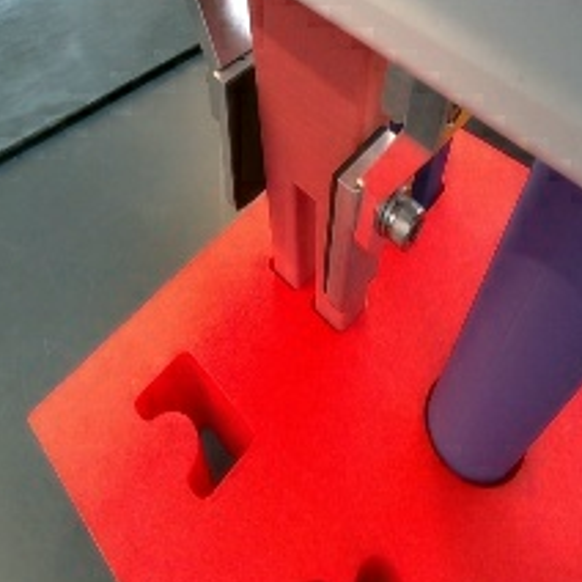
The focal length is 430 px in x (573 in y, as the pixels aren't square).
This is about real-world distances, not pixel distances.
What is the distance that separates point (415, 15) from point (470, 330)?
3.02 inches

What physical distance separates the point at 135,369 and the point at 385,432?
104 mm

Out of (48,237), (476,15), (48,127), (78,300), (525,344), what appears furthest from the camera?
(48,127)

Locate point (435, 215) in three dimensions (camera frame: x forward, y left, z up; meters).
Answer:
(0.208, -0.069, 0.027)

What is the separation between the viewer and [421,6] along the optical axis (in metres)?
0.069

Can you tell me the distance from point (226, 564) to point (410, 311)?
0.341 ft

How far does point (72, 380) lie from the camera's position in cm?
17.7

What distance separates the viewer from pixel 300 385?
0.541ft

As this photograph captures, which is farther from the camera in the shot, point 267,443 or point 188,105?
point 188,105

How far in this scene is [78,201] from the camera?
29.0 cm

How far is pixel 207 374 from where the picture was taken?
0.168 metres

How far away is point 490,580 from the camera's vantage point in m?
0.133

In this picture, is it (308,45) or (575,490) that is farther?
(575,490)

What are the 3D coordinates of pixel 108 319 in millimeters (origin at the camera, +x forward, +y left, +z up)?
(243, 105, -13)

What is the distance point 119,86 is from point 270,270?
226 mm

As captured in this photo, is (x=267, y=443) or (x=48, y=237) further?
(x=48, y=237)

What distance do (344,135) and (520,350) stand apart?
6.3 centimetres

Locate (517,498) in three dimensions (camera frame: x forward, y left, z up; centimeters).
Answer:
(14.5, -7.7, -5.3)

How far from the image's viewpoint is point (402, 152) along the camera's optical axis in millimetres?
111

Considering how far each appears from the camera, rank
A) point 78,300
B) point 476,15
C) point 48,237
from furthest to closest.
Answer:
1. point 48,237
2. point 78,300
3. point 476,15

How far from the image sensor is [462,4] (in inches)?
2.61

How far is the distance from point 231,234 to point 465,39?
158 millimetres

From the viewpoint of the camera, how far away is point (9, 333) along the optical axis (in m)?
0.238
